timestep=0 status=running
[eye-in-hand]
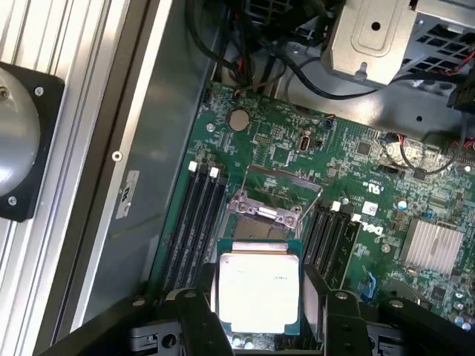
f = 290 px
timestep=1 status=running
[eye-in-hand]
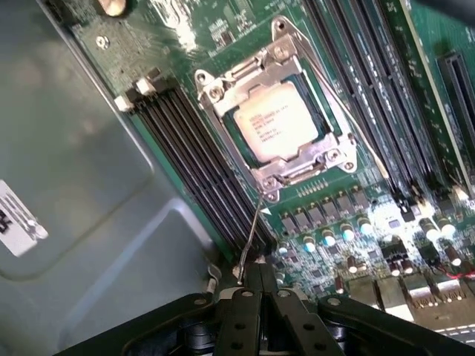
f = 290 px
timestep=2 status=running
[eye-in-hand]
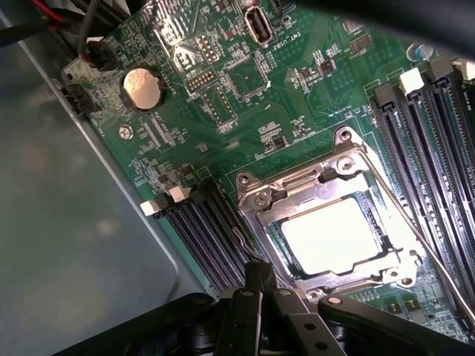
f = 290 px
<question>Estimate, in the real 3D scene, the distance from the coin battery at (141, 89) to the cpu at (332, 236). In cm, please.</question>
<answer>Measured point to point, the coin battery at (141, 89) and the cpu at (332, 236) are 12.5 cm apart.</answer>
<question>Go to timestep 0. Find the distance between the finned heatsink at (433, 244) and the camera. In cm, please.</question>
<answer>The camera sees the finned heatsink at (433, 244) at a depth of 26.9 cm.</answer>
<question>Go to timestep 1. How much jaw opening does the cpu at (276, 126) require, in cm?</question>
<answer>Width-wise, the cpu at (276, 126) comes in at 4.2 cm.</answer>
